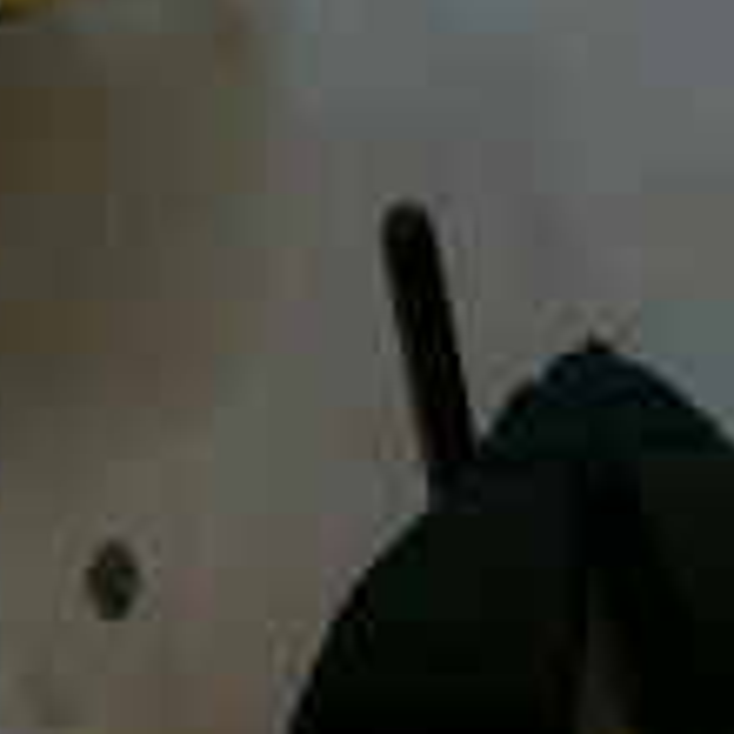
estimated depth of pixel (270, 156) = 17 cm
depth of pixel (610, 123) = 16 cm
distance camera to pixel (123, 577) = 17 cm
